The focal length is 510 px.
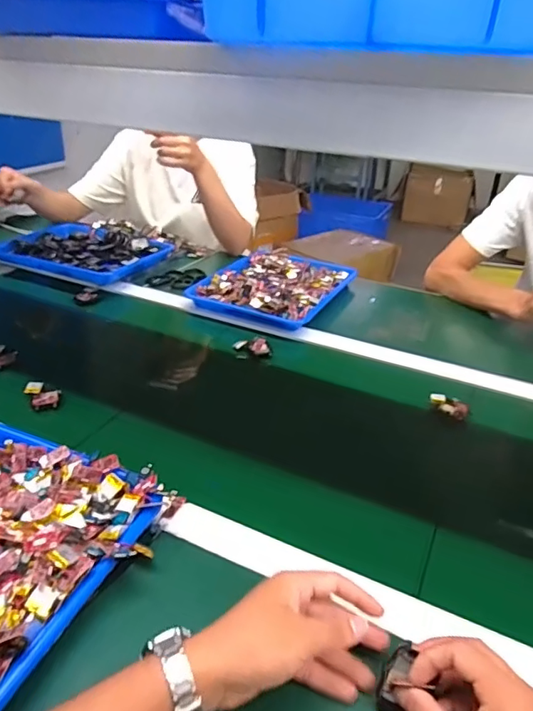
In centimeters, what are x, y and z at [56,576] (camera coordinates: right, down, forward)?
(-16.6, 17.5, 40.6)

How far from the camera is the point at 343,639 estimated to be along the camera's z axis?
0.36m

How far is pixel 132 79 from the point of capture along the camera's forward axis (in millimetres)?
368

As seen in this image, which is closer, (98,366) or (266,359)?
(266,359)

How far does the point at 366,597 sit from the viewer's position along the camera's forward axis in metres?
0.39

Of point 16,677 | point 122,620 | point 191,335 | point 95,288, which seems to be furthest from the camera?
point 191,335

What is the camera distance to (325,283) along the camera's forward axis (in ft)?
3.38

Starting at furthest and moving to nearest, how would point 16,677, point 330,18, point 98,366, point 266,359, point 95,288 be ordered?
point 98,366, point 95,288, point 266,359, point 16,677, point 330,18

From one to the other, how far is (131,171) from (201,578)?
3.543ft

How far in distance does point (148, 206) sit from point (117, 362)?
0.41 m

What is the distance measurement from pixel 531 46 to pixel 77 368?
122.5 centimetres

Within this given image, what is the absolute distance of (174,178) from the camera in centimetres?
124.4

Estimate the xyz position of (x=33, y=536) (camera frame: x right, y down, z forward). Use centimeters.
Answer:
(-18.7, 14.5, 41.2)

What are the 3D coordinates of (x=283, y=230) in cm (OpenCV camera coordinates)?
(8.8, -63.1, 258.8)

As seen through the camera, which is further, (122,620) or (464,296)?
(464,296)

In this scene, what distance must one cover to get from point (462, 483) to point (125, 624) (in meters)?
0.84

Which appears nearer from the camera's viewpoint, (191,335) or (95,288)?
(95,288)

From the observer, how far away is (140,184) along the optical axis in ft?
4.19

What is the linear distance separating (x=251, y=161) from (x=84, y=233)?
419 mm

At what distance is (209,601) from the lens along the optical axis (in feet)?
1.45

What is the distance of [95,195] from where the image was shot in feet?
4.22

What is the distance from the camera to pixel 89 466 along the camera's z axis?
1.695 feet

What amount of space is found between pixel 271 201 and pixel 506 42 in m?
2.42
